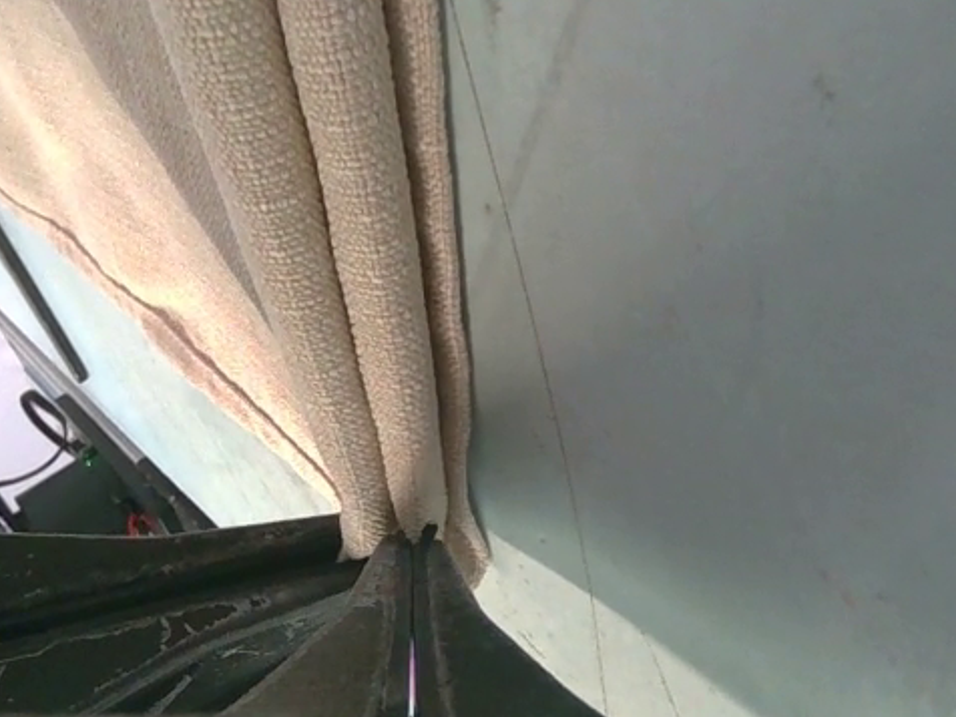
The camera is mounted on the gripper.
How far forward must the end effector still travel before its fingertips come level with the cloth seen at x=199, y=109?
About 0.019 m along the axis.
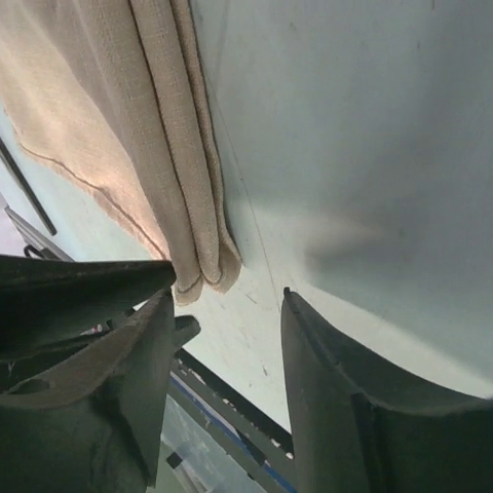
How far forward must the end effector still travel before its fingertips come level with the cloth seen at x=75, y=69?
About 0.093 m along the axis.
